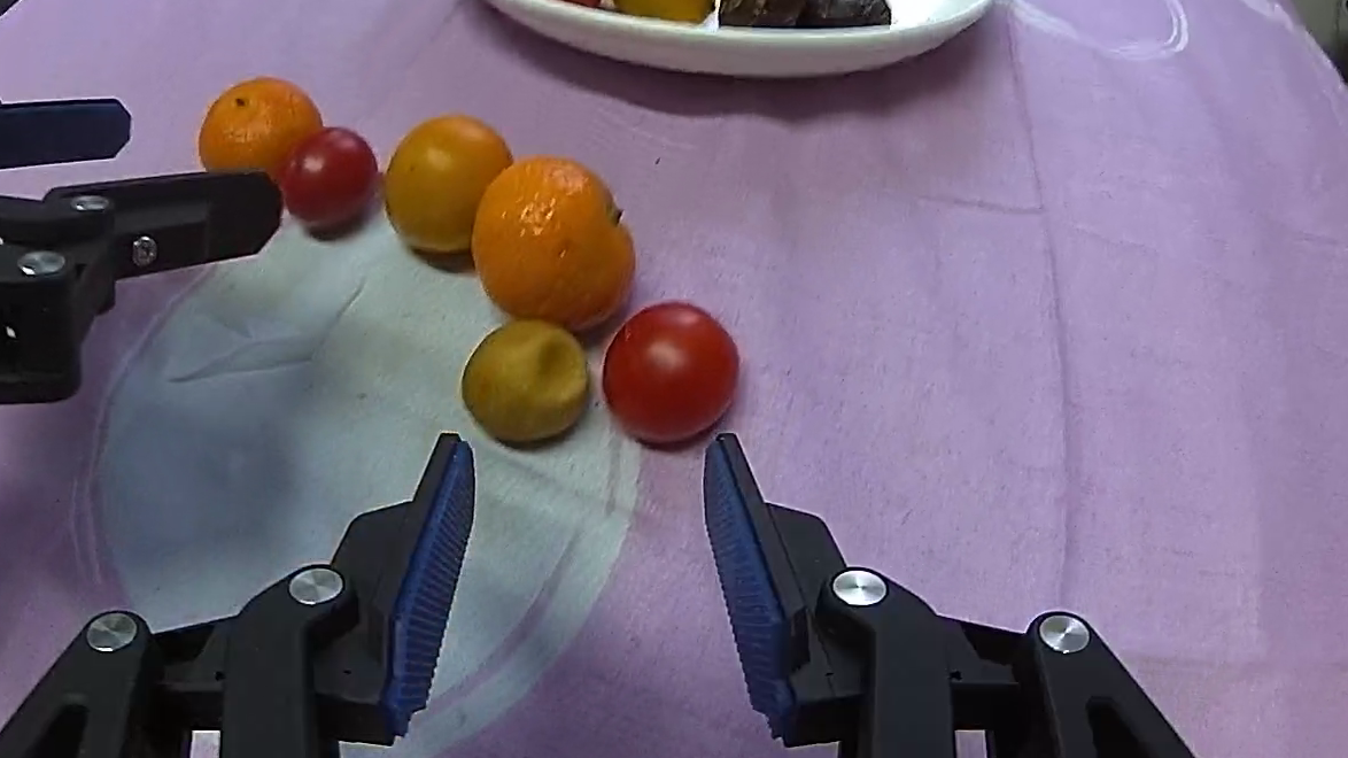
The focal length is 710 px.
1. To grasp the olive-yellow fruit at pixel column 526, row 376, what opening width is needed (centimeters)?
Looks like 2.8 centimeters.
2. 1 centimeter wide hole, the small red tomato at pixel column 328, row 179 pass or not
nope
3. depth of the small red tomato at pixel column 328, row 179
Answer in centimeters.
Around 19.7 centimeters.
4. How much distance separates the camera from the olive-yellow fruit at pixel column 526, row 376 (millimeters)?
149 millimeters, roughly.
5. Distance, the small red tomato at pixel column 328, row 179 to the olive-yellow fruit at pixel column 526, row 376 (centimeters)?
Best guess: 9.4 centimeters.
